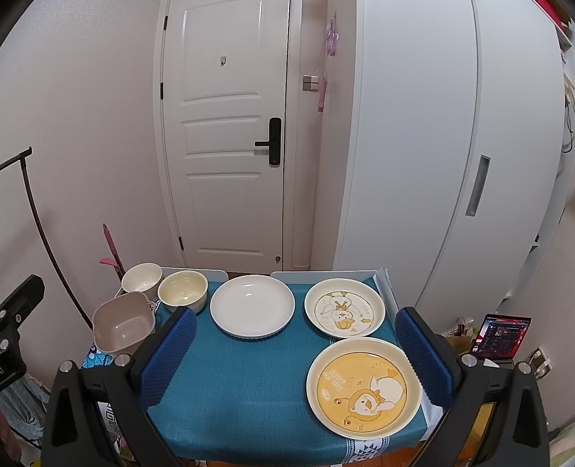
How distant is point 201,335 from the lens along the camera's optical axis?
0.405 m

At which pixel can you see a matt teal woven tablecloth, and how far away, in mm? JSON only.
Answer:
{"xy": [256, 383], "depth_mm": 325}

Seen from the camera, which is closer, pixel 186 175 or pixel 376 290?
pixel 376 290

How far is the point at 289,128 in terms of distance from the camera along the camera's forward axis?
1.206 m

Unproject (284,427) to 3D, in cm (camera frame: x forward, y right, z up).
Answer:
(25.8, -0.6, -28.3)

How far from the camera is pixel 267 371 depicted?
0.347m

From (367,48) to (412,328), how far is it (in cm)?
53.7

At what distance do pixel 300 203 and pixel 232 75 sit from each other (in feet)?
2.838

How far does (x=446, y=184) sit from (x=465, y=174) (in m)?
0.078

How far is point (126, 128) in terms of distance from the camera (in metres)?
0.909

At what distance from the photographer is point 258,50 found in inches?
38.90

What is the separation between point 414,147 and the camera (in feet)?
1.581

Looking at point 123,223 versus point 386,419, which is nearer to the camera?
point 386,419

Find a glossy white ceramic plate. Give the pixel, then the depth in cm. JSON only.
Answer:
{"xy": [253, 305], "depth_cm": 47.8}

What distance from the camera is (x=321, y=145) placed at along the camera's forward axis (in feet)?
3.513

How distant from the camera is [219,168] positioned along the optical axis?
4.309 feet

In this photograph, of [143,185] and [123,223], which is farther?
[143,185]

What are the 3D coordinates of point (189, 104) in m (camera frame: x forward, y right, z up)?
(1.122, -0.561, 0.742)

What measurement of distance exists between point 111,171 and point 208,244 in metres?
0.854
